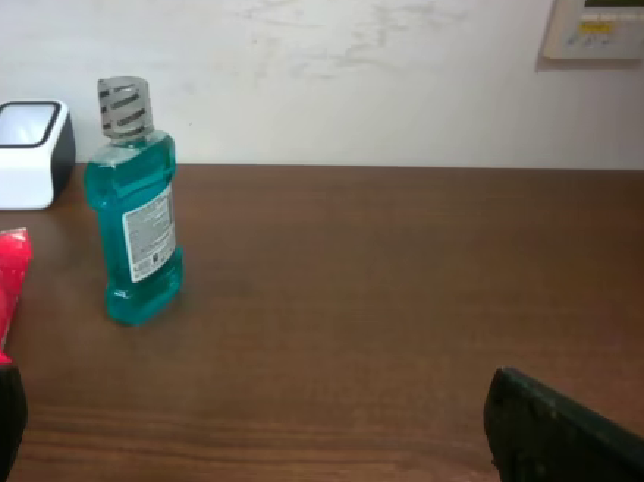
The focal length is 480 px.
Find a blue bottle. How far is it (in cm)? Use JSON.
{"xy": [131, 167], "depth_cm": 30.1}
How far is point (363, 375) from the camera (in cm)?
31.7
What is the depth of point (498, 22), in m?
0.54
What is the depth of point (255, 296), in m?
0.39
